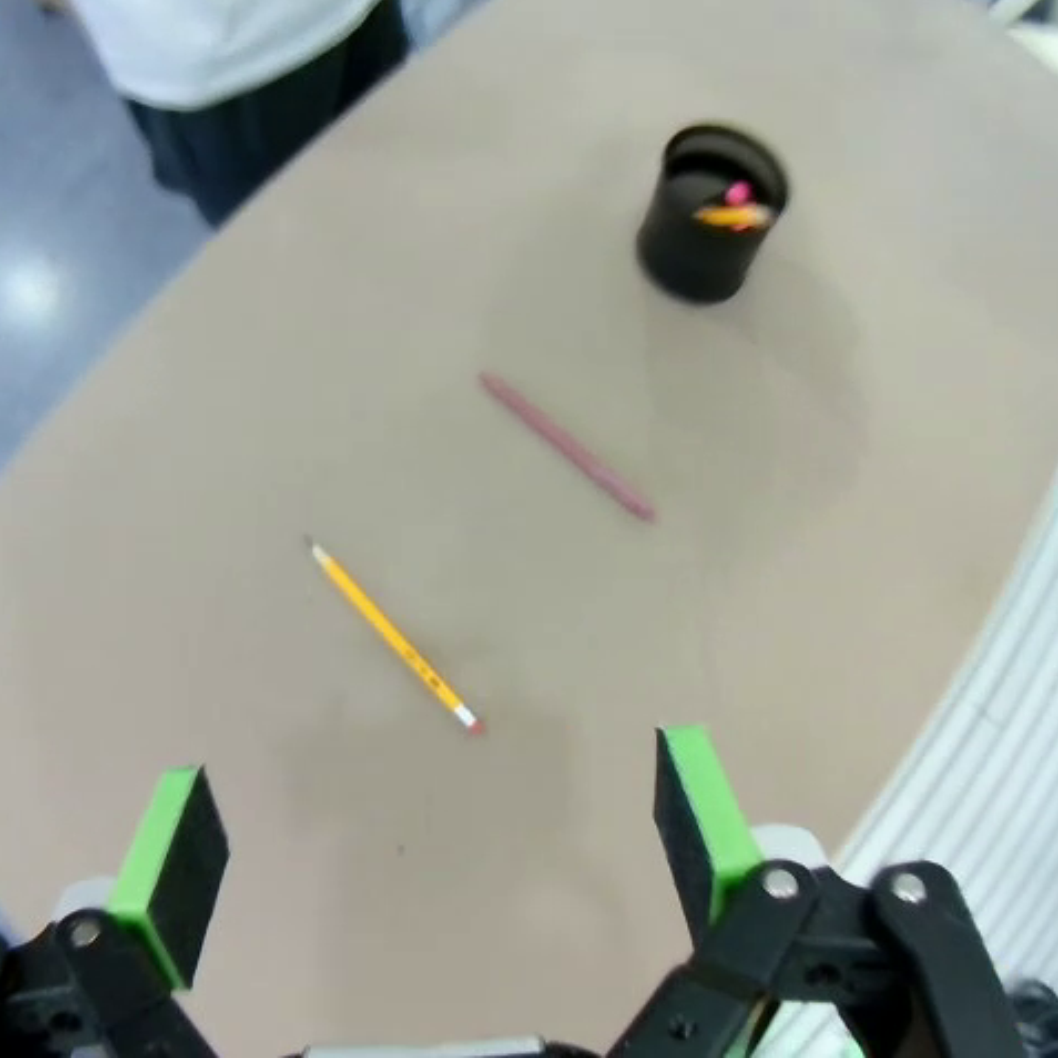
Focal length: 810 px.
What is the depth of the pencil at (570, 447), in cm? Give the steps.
True span ≈ 14.3 cm
Endpoints: (482, 373), (653, 518)
Span in pixels = sqrt((653 - 482)^2 + (518 - 373)^2) = 224 px
Distance from the camera = focal length * true span / span in pixels = 810 * 14.3 / 224 = 51.7 cm
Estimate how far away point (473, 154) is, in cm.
55.3
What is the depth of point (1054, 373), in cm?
48.5
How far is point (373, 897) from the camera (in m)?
0.460
